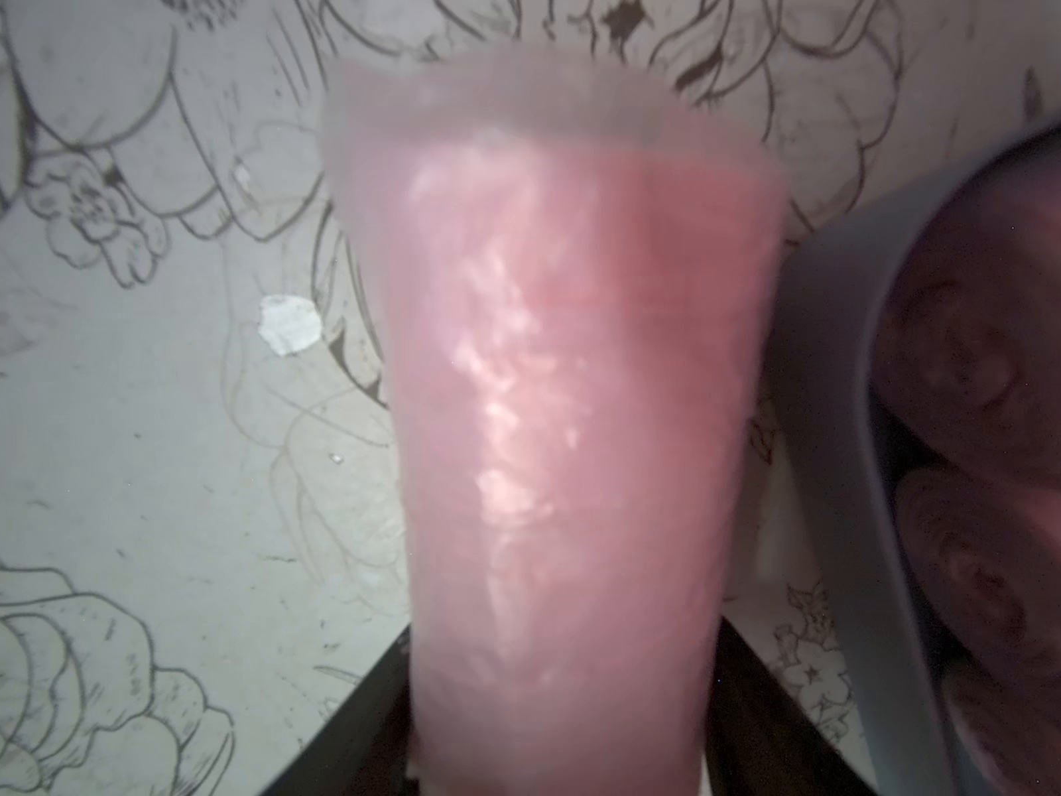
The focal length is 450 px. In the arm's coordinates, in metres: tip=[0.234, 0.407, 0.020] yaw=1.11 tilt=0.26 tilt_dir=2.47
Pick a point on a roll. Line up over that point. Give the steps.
Roll: pixel (1045, 357)
Where the gripper would land: (569, 608)
Offset right in the picture ~ 0.053 m
Offset up in the picture ~ 0.062 m
Picture right, in the arm's axes = (cos(yaw), sin(yaw)) = (cos(1.11), sin(1.11)) = (0.445, 0.896)
Picture up, in the arm's axes = (-sin(yaw), cos(yaw)) = (-0.896, 0.445)
Move = offset right * picture right + offset up * picture up = 0.053 * (0.445, 0.896) + 0.062 * (-0.896, 0.445) = (-0.032, 0.075) m
Goal = tip + move = (0.234, 0.407) + (-0.032, 0.075) = (0.202, 0.482) m
Distance to move = sqrt((-0.032)**2 + 0.075**2) = 0.082 m
Lined up already (within 0.02 m)? 0.082 >= 0.02, so no
